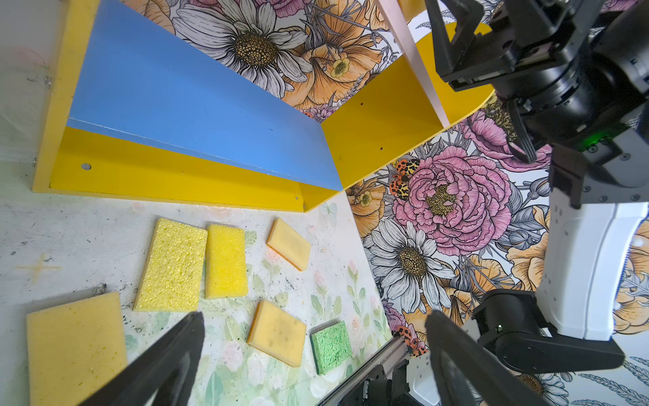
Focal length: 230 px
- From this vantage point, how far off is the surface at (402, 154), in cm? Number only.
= 50.4
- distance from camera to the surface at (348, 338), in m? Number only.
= 0.559
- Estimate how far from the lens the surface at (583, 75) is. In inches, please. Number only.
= 8.4
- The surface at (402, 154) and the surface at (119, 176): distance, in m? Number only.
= 0.511
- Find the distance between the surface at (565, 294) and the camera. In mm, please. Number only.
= 281
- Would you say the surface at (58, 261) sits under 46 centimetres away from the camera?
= yep
